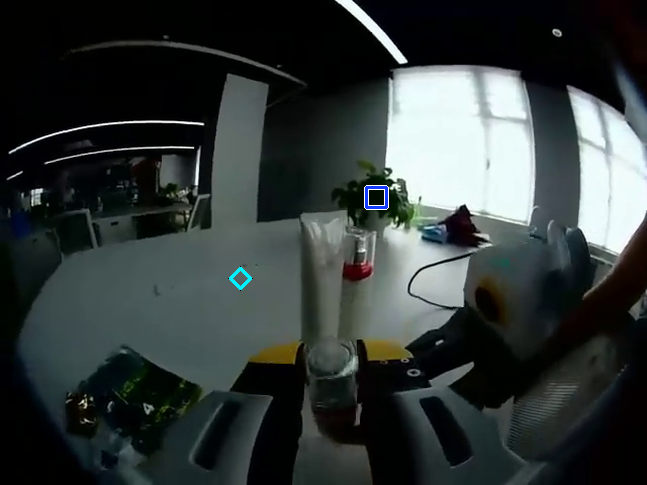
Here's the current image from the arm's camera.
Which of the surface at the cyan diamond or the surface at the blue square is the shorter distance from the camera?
The surface at the cyan diamond
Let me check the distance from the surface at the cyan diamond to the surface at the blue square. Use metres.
0.67 m
